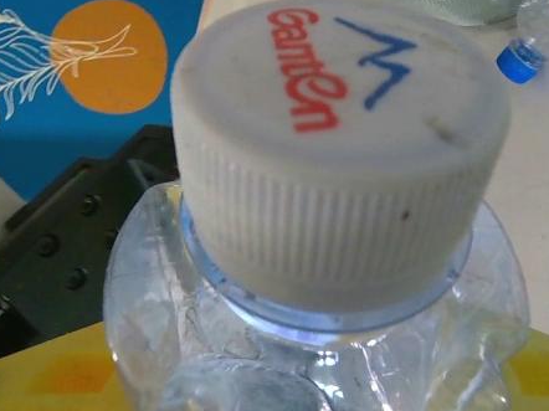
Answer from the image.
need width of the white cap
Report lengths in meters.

Something like 0.044 m.

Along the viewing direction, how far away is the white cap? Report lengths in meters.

I'd say 0.063 m.

